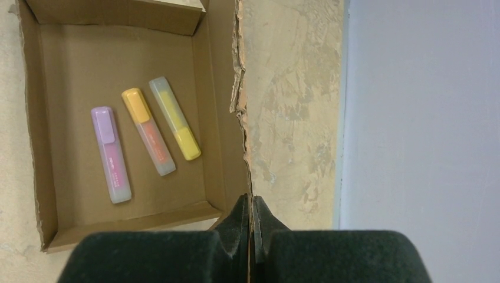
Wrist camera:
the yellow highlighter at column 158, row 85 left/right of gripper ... Left.
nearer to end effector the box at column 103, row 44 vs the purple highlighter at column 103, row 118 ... The purple highlighter.
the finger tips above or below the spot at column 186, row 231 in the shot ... Above.
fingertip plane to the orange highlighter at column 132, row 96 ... 7.0 inches.
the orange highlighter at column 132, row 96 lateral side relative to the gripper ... Left.
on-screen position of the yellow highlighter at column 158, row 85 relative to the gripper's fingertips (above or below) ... Above.
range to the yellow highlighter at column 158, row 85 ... 13.3 inches.
